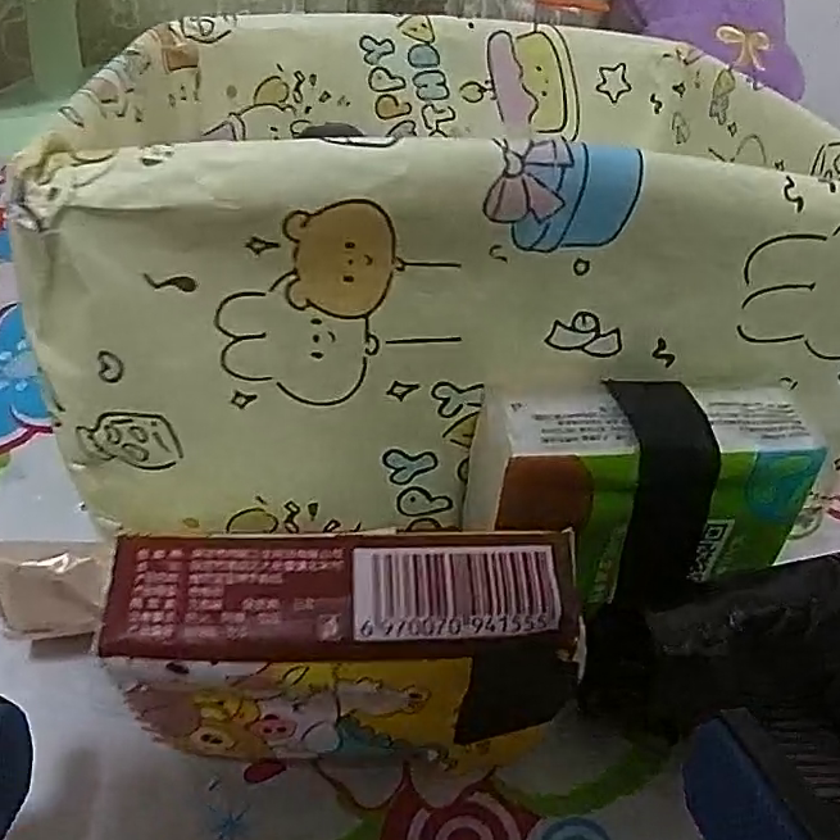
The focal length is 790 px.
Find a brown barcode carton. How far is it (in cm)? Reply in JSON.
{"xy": [412, 643], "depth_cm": 11.1}
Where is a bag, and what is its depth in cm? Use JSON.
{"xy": [269, 336], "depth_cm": 14.5}
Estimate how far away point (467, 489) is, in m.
0.169
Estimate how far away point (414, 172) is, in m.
0.124
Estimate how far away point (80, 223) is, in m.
0.123
